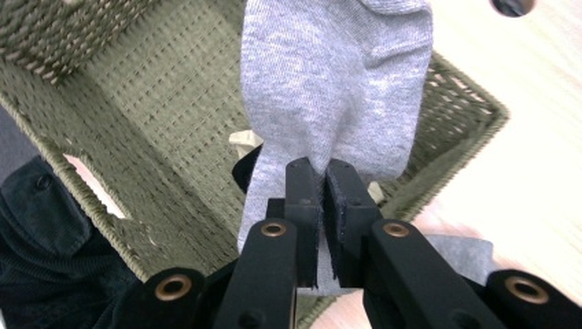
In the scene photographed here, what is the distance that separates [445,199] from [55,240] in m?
0.434

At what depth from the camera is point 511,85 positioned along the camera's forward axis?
1.077ft

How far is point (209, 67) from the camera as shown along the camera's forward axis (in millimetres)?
355

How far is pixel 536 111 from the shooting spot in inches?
12.63

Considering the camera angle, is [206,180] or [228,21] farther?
[228,21]

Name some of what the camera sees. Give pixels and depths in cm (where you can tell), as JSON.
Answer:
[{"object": "grey sock", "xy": [334, 88]}, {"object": "woven basket", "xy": [124, 117], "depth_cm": 34.8}]

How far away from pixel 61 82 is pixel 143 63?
0.102 meters

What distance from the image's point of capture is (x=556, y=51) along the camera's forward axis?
331 mm

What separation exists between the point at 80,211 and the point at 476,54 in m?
0.489

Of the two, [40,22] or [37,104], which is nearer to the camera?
[37,104]

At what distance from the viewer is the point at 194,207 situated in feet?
1.053

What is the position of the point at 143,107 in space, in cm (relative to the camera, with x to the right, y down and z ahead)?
(-17.2, -6.6, 34.9)

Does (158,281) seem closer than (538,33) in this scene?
Yes

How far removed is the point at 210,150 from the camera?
0.334m

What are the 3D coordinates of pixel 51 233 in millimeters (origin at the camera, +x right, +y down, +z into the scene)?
(-273, 80, 338)

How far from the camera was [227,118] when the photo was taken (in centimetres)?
34.0

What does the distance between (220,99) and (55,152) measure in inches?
6.60

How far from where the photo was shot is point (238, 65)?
0.353 meters
